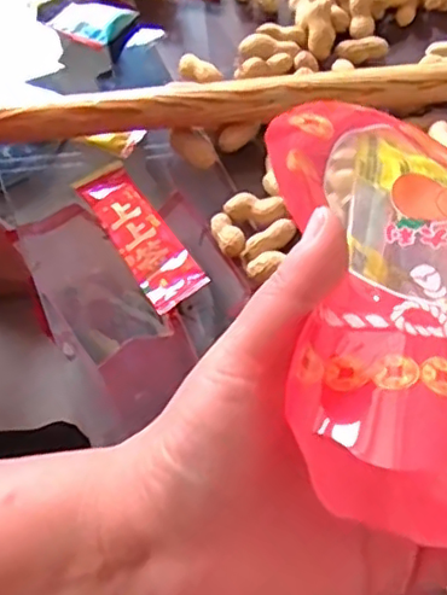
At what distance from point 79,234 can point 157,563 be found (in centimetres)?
62.1

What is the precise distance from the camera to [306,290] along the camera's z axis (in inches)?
8.05

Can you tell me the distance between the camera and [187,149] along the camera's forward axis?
1.403 ft

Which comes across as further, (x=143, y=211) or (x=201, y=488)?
(x=143, y=211)

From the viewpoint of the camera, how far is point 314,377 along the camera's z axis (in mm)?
211

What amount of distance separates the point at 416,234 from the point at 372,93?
7.36 inches

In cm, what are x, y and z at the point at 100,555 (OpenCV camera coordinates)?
(-3.8, 8.1, 22.5)

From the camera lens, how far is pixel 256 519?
8.82 inches

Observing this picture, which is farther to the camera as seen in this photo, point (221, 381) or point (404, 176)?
point (404, 176)

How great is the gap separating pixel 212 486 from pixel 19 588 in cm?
7.1

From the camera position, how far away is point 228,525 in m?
0.220

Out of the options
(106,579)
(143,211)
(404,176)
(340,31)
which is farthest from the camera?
(340,31)

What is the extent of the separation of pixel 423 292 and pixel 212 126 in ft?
0.767

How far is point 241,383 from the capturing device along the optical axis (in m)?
0.210

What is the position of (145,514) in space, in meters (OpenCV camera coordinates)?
(-0.024, 0.067, 0.219)

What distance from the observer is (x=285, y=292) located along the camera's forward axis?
206 mm

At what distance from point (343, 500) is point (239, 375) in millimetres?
49

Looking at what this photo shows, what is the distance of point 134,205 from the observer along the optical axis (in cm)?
41.5

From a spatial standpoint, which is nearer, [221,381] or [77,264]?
[221,381]

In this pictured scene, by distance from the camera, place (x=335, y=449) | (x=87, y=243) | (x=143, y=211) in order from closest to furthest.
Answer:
(x=335, y=449) → (x=143, y=211) → (x=87, y=243)

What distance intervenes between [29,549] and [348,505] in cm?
10.3

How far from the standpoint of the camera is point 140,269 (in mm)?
401

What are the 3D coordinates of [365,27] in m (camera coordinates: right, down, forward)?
(0.099, -0.189, 0.470)
